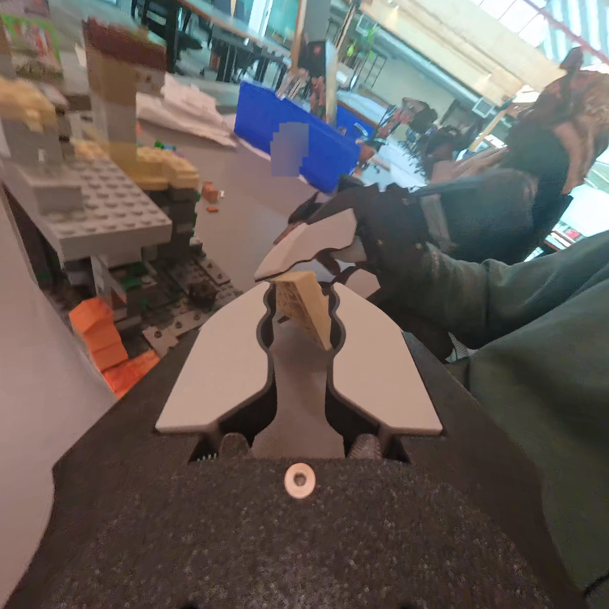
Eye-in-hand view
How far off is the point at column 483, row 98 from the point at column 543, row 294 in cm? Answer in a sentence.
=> The vector from the point at column 543, row 294 to the point at column 483, row 98 has a length of 648.8cm.
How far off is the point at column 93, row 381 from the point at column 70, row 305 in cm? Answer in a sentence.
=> The vector from the point at column 70, row 305 to the point at column 93, row 381 has a length of 6.2cm.
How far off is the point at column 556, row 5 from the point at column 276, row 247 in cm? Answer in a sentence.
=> The vector from the point at column 276, row 247 to the point at column 556, row 5 has a length of 684.9cm.
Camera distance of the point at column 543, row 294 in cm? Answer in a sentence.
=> The estimated depth of the point at column 543, row 294 from the camera is 29.3cm.
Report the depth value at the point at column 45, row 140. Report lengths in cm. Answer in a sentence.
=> The range from the camera to the point at column 45, row 140 is 10.4cm.
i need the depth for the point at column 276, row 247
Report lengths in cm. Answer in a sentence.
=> The distance between the lens and the point at column 276, row 247 is 19.0cm.
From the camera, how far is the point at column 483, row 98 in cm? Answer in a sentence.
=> The point at column 483, row 98 lies at roughly 466.2cm from the camera.
